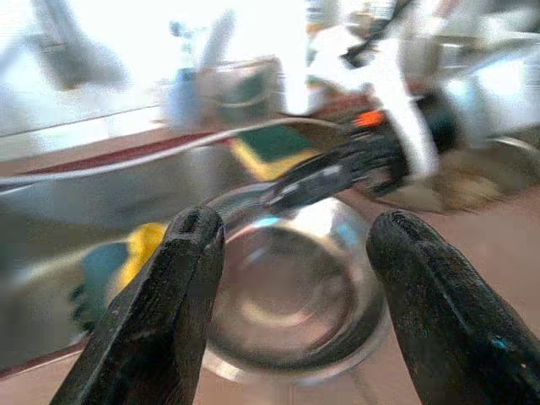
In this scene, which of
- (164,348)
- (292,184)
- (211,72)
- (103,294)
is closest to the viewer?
(164,348)

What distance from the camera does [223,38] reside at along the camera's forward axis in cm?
54.1

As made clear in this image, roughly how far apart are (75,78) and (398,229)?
48.4cm

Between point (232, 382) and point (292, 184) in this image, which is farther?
point (292, 184)

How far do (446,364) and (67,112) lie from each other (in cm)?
59.1

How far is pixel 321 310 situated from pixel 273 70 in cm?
38.5

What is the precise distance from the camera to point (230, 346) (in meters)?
0.20

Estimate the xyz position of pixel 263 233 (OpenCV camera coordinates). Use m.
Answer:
(-0.007, 0.023, 0.260)

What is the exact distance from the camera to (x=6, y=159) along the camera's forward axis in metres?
0.51

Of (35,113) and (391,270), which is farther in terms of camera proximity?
(35,113)

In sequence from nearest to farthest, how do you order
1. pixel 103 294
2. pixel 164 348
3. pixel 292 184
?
pixel 164 348 → pixel 292 184 → pixel 103 294

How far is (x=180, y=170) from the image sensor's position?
520 mm

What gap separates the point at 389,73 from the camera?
214mm

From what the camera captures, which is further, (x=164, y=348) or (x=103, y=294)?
(x=103, y=294)

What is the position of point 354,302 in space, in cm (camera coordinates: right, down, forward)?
(5.4, 6.5, 22.5)

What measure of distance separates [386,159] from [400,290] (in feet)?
0.50

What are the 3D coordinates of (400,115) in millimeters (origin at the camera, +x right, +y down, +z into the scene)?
(80, -56, 212)

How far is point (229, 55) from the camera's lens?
0.56 metres

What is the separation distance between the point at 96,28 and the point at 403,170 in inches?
18.68

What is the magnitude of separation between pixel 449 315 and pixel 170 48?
1.836 feet

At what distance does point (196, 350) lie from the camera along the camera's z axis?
0.07 m

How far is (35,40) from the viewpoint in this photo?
0.46m

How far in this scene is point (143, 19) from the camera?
1.610ft
